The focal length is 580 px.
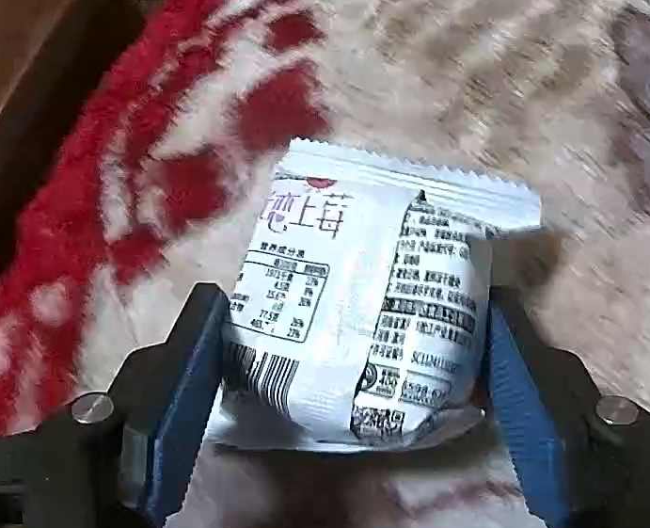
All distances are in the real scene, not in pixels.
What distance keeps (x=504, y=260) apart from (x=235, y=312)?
0.062 m

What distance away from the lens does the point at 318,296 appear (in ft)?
0.364

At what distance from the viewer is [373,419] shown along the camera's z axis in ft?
0.326

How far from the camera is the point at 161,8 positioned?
213mm

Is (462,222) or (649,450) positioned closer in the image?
(649,450)

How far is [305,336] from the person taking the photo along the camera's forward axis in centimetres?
10.8

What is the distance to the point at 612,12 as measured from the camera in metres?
0.148

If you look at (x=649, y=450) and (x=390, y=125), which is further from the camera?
(x=390, y=125)

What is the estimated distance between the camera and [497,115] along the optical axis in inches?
5.65

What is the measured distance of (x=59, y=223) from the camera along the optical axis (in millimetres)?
175

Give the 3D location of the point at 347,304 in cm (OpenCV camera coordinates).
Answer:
(0.4, 0.8, 10.8)

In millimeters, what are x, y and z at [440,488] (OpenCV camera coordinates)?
(24, 48, 115)

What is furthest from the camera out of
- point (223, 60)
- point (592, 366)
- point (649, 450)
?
point (223, 60)

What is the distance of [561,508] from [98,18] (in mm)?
224

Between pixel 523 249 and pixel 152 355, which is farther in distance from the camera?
pixel 523 249

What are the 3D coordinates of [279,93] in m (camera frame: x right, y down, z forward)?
(-0.013, -0.049, 0.162)

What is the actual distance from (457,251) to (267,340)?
1.55 inches

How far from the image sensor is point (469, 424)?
0.109 m

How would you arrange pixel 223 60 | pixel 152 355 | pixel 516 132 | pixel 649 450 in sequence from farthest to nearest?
1. pixel 223 60
2. pixel 516 132
3. pixel 152 355
4. pixel 649 450

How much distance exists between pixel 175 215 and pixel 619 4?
147mm

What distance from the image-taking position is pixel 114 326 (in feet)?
0.490

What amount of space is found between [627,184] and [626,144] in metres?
0.012
